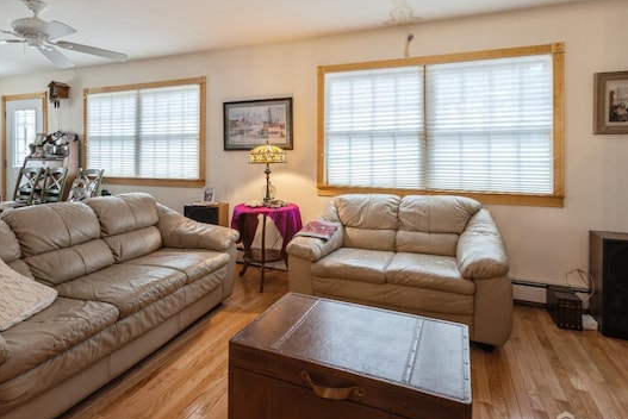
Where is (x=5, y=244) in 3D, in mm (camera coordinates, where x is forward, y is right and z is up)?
(2069, -1780, -201)

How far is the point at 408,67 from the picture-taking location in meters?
3.51

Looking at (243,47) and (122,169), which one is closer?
(243,47)

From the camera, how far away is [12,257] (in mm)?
2083

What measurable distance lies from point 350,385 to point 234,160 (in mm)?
3350

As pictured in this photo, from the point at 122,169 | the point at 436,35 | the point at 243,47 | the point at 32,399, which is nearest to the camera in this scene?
the point at 32,399

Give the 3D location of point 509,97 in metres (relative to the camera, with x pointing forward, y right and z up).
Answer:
(3.24, 1.70, 0.99)

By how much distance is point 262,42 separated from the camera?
12.9ft

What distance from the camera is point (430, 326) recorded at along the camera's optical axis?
1730 millimetres

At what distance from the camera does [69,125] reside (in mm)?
5125

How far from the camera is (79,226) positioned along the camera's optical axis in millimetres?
2515

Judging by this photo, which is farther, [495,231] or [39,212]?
[495,231]

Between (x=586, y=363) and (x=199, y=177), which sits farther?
(x=199, y=177)

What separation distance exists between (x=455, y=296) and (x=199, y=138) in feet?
10.9

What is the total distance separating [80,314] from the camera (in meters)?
1.77

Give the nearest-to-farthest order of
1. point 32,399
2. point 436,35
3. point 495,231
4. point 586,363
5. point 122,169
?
point 32,399
point 586,363
point 495,231
point 436,35
point 122,169

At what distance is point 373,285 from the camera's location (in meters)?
2.67

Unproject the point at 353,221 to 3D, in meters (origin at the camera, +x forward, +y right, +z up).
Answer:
(3.38, 0.35, -0.11)

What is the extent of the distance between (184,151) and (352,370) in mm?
3846

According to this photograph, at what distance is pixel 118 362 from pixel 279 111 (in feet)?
9.27

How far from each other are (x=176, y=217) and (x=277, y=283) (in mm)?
1165

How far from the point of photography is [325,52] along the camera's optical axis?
149 inches

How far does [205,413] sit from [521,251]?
9.31 ft
